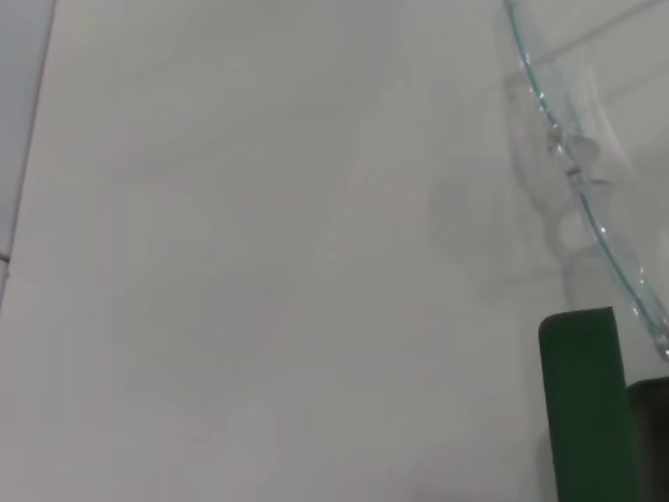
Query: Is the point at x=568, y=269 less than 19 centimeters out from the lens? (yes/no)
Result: no
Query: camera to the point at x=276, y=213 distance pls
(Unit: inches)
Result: 13.6 inches
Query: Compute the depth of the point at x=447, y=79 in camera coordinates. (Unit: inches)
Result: 12.9 inches
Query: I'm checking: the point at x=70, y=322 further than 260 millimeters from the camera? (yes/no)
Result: yes
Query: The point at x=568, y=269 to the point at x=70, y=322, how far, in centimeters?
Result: 22.2 centimeters
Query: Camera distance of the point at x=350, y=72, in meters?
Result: 0.355 meters
